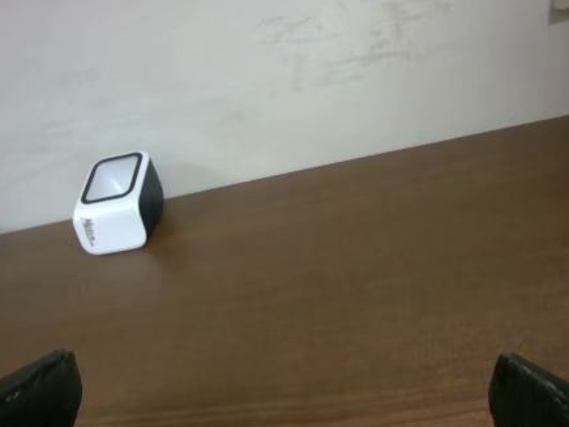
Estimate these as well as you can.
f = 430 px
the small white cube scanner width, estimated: 11.5 cm
